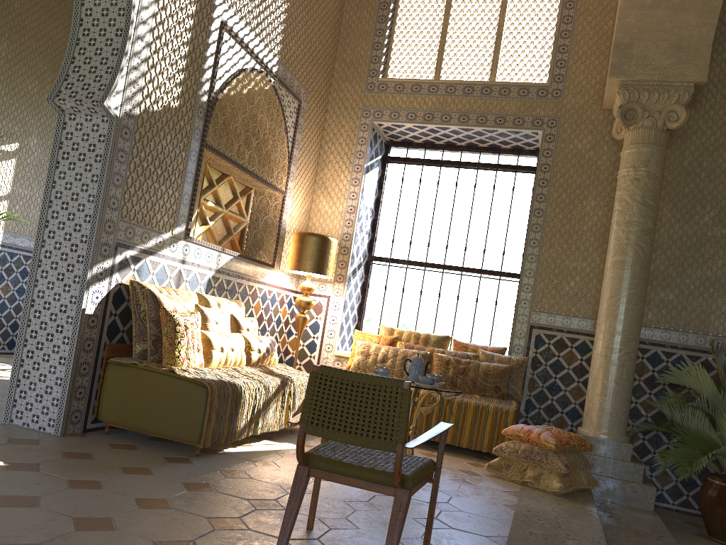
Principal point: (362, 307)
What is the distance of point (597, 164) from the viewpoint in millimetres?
9526

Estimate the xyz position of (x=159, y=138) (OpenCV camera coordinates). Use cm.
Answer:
(-219, -182, 676)

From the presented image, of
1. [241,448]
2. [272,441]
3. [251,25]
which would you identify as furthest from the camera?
[251,25]

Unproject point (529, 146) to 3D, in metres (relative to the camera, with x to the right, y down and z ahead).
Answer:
(2.82, -2.73, 10.64)

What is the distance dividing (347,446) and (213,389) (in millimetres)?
2189

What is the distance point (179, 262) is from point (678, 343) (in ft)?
22.8

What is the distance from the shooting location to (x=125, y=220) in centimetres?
642

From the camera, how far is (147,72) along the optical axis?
21.0ft

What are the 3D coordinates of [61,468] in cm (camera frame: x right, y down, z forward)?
(-238, 126, 495)

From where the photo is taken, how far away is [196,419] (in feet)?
19.5

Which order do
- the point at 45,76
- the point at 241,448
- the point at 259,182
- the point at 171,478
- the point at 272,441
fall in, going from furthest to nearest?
the point at 45,76 > the point at 259,182 > the point at 272,441 > the point at 241,448 > the point at 171,478

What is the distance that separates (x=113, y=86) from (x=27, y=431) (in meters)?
3.37

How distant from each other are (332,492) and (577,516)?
2.47 m

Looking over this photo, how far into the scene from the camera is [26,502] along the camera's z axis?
407 cm

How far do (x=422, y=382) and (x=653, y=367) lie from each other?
175 inches

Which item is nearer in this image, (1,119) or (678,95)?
(678,95)

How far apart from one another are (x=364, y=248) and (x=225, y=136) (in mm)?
3852

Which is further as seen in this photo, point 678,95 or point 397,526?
point 678,95

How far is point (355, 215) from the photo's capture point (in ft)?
34.7

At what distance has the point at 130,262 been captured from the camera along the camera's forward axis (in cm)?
658

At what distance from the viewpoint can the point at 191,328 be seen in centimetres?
655

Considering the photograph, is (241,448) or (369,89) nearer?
(241,448)

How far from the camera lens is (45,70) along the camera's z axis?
447 inches
